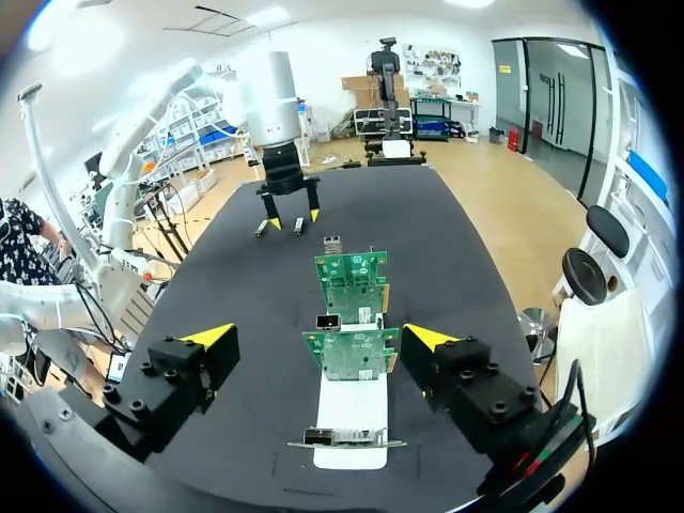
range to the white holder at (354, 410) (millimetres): 203
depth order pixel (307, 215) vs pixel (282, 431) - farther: pixel (307, 215)
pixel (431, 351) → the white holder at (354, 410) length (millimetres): 190
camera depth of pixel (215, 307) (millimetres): 361
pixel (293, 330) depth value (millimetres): 308
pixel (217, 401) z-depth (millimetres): 227
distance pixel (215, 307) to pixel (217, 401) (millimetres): 176
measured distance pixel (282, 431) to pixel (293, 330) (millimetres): 147
